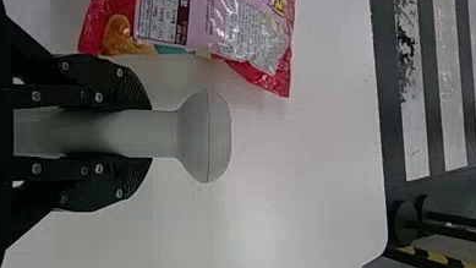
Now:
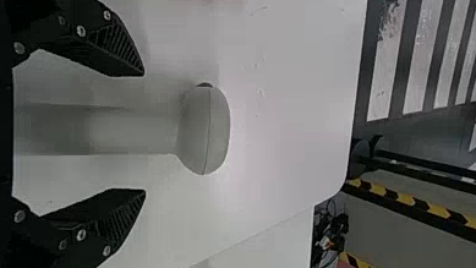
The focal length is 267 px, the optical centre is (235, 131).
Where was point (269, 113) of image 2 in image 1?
[311, 183]
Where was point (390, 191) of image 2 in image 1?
[453, 259]
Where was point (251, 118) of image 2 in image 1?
[297, 188]
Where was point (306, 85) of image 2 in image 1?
[337, 158]
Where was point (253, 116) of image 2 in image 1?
[299, 187]
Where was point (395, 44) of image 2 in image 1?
[420, 103]
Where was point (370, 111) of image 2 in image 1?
[408, 171]
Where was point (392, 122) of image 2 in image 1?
[436, 181]
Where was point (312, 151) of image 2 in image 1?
[351, 213]
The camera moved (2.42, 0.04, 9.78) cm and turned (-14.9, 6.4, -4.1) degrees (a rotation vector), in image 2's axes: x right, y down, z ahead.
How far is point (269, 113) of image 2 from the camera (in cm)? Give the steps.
Same point in image 1: (311, 183)
Lens distortion: small
Corrected for the turn = (311, 183) rotated by (14.9, -6.4, 4.1) degrees = (277, 117)
Shift in x = 277 - 269 = 8 px, too small to triangulate
Estimated depth ≈ 31.3 cm
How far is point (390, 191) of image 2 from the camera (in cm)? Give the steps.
Same point in image 1: (453, 259)
Lens distortion: small
Corrected for the turn = (453, 259) rotated by (14.9, -6.4, 4.1) degrees = (386, 187)
Shift in x = 386 - 390 = -4 px, too small to triangulate
Estimated depth ≈ 192.0 cm
